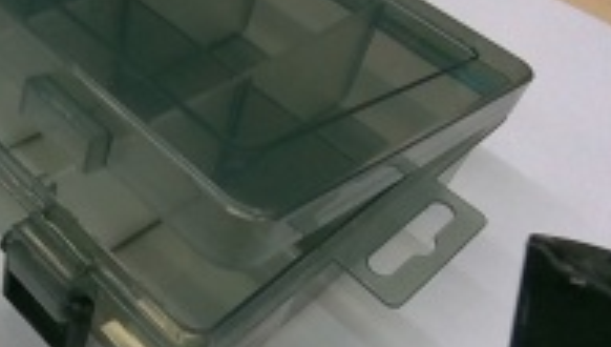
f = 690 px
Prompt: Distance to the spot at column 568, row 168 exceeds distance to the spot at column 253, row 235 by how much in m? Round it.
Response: 0.14 m.

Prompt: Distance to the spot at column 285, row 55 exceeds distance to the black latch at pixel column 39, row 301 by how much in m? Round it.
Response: 0.05 m.

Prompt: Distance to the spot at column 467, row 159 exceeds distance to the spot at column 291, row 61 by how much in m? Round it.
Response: 0.05 m.

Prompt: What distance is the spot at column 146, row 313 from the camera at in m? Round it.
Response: 0.13 m.

